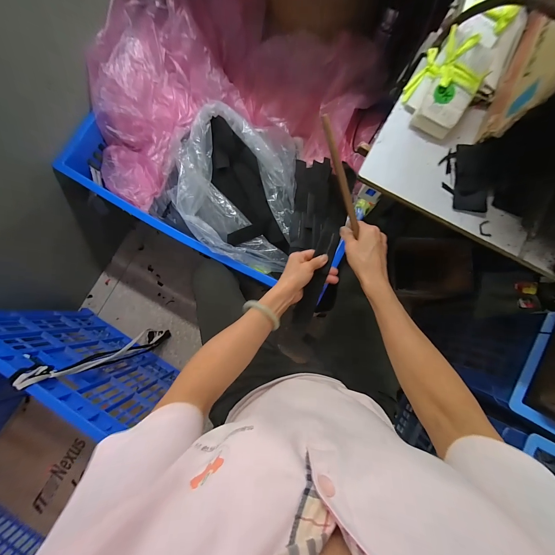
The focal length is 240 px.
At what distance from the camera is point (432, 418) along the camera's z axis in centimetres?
29.7

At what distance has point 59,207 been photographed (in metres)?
0.88

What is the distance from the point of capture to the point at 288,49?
653 millimetres

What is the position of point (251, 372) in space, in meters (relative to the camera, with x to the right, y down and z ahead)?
(-0.061, 0.221, 0.567)

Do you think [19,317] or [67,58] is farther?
[19,317]

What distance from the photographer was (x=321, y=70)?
0.65 metres

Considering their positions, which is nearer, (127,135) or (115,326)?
(127,135)

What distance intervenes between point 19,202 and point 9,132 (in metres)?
0.21

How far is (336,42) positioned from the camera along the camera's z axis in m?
0.61

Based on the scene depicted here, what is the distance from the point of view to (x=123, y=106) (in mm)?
688

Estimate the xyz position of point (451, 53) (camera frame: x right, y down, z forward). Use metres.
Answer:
(0.253, -0.326, 0.353)

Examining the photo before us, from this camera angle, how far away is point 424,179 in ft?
1.27

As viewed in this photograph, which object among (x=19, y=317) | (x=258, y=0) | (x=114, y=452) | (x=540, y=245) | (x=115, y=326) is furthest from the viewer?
(x=115, y=326)

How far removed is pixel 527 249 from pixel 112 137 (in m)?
1.02

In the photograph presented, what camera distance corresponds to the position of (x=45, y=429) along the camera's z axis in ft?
3.32

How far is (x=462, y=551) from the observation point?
0.15 meters

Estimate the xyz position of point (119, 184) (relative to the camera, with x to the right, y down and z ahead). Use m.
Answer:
(-0.471, -0.276, 0.723)

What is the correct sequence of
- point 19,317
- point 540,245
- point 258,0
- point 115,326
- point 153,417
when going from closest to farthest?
point 153,417 → point 540,245 → point 258,0 → point 19,317 → point 115,326

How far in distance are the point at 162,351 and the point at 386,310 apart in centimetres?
96.7

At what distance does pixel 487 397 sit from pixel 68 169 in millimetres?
1263

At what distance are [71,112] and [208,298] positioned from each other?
0.77 meters

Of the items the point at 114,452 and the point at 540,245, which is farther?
the point at 540,245

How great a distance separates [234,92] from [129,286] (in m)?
0.85
